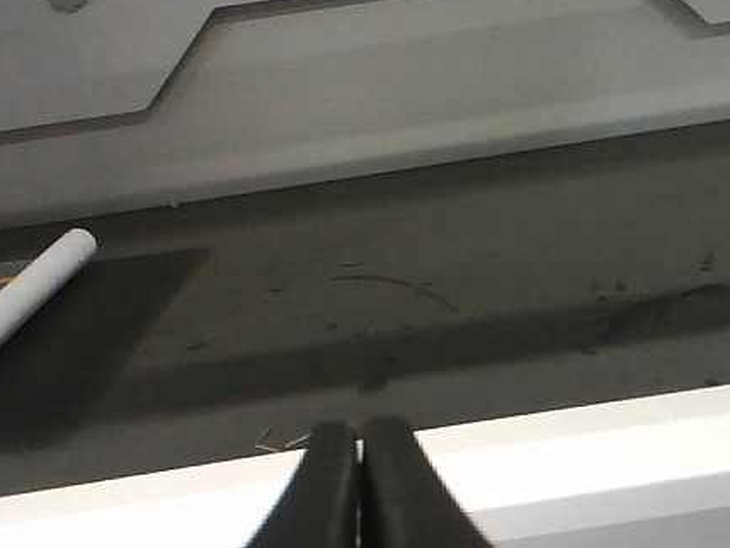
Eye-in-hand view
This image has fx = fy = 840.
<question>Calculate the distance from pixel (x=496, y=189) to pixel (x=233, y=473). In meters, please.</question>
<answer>Approximately 0.605 m</answer>
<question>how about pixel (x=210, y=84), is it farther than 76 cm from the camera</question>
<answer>Yes</answer>
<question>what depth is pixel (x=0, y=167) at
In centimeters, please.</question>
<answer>Approximately 107.3 cm</answer>
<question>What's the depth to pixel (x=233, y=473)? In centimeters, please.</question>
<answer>Approximately 40.8 cm</answer>
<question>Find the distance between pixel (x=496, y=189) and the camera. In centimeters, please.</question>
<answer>Approximately 94.1 cm</answer>
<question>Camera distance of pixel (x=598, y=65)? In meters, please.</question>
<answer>Approximately 1.071 m</answer>
